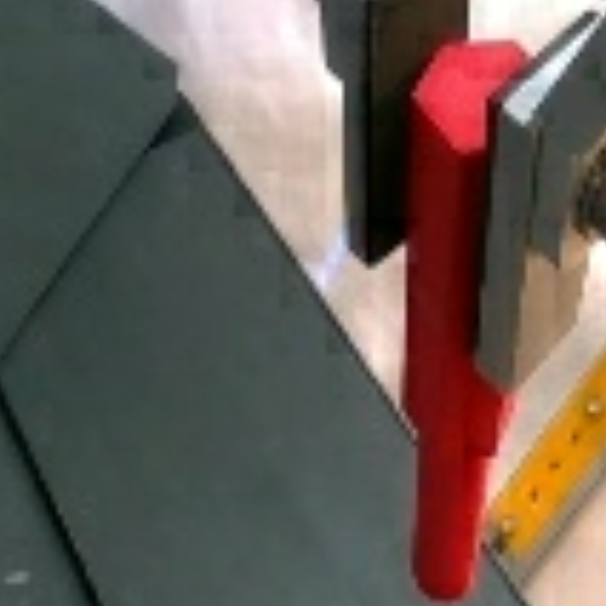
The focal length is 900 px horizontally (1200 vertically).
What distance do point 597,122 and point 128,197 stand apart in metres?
0.571

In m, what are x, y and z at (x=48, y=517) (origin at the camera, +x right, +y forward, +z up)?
(-0.147, 0.530, -0.094)

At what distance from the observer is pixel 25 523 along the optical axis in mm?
514

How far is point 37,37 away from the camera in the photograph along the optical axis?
0.593 m

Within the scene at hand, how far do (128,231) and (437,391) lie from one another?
50.6 cm

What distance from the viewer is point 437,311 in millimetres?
143

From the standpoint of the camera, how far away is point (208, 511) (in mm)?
527

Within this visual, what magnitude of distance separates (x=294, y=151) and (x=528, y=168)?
1.949ft

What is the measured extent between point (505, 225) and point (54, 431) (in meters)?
0.476

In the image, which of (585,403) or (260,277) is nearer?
(585,403)

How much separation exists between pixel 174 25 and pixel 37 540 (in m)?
0.373

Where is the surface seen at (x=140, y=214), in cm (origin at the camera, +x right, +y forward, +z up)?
(-11.1, 64.5, 4.4)

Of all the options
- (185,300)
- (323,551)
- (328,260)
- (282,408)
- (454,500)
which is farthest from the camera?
(328,260)

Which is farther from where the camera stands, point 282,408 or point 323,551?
point 282,408

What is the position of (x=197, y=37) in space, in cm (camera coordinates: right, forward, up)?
(-8.2, 75.4, 15.7)

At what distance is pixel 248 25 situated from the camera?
0.736m

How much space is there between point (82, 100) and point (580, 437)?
0.363 meters

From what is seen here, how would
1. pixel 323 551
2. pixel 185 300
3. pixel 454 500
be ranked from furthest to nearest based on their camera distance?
pixel 185 300, pixel 323 551, pixel 454 500

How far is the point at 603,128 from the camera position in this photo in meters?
0.105

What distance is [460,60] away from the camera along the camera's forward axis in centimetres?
13.9

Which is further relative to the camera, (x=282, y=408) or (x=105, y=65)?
(x=105, y=65)

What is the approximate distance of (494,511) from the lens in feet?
1.849

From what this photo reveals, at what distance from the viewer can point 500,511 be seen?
562 millimetres
